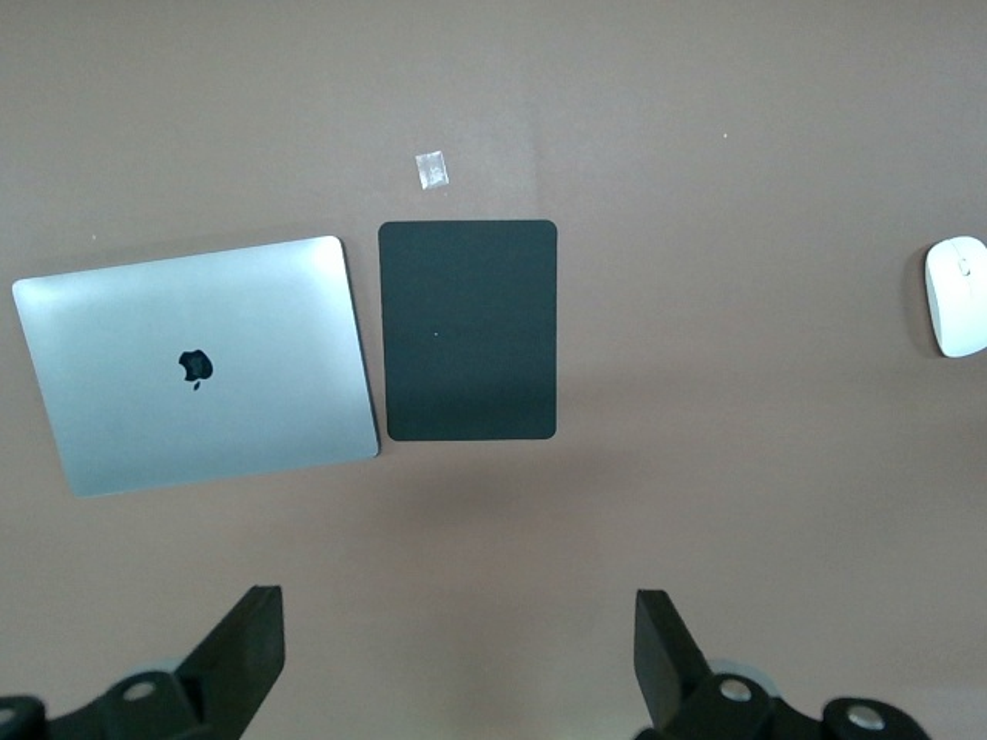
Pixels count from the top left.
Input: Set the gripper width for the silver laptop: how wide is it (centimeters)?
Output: 20.8cm or so.
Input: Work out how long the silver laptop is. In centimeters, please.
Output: That's around 30.0cm.
